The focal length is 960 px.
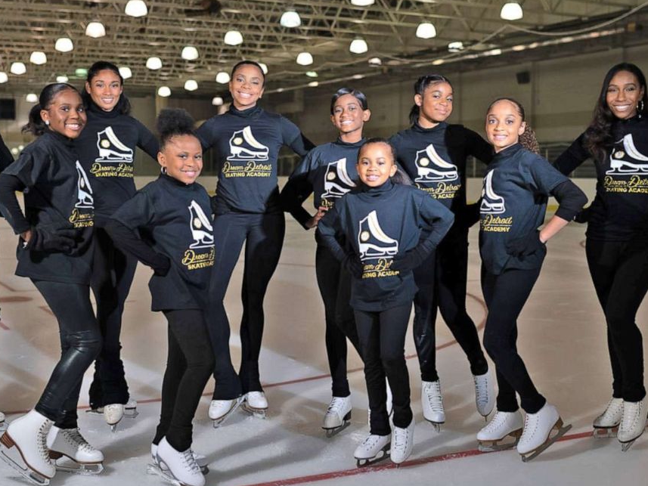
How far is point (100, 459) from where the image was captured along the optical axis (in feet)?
12.0

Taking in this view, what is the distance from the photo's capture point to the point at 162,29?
25.8 m

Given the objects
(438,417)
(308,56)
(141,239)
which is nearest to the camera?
(141,239)

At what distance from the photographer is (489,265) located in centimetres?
394

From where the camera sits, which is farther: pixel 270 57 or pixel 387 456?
pixel 270 57

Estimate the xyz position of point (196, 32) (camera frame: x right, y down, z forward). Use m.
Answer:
(-3.59, -5.90, 26.81)

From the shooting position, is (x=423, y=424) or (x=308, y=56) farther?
(x=308, y=56)

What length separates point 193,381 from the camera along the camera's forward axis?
3.46m

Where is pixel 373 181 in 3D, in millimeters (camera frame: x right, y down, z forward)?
(187, -235, 3697)

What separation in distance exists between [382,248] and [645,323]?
402cm

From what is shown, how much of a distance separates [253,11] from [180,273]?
1982 centimetres

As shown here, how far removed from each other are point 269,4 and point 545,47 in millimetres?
6770

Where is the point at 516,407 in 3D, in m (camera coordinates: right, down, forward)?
(0.81, 0.69, 4.10)

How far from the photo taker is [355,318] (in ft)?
12.6

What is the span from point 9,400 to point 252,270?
1455 millimetres

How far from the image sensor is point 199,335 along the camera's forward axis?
11.5 feet

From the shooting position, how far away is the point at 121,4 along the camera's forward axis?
2228 cm

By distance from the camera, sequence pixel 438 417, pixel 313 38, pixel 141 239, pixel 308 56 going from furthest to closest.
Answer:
pixel 313 38 → pixel 308 56 → pixel 438 417 → pixel 141 239

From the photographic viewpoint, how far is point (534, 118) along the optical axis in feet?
83.8

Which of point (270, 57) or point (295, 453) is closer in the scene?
point (295, 453)

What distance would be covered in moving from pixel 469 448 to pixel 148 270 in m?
6.86

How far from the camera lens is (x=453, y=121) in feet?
92.3

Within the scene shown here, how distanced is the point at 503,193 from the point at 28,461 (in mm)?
2110
